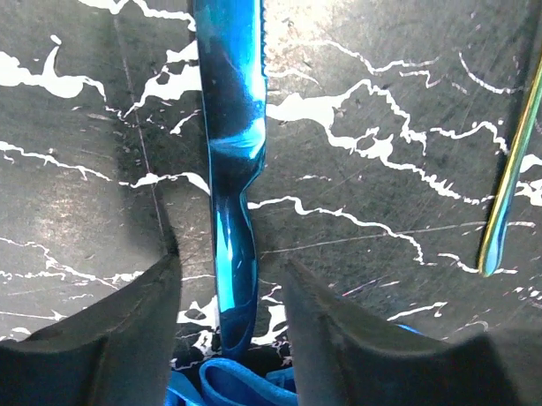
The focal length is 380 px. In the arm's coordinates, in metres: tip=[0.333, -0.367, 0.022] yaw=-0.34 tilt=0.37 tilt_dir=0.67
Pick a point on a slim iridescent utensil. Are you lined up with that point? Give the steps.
Slim iridescent utensil: pixel (491, 251)
Where the gripper would land: (228, 257)
Error right in the picture: about 0.128 m
Error up in the picture: about -0.016 m
Picture right, in the arm's axes = (cos(yaw), sin(yaw)) = (cos(-0.34), sin(-0.34)) = (0.943, -0.333)
Picture up, in the arm's axes = (-sin(yaw), cos(yaw)) = (0.333, 0.943)
Move = error right * picture right + error up * picture up = 0.128 * (0.943, -0.333) + (-0.016) * (0.333, 0.943) = (0.115, -0.058) m
Target = tip + move = (0.333, -0.367) + (0.115, -0.058) = (0.448, -0.425) m
Length of the move = sqrt(0.115^2 + (-0.058)^2) = 0.129 m
Lined up (within 0.02 m)? 0.129 >= 0.02, so no
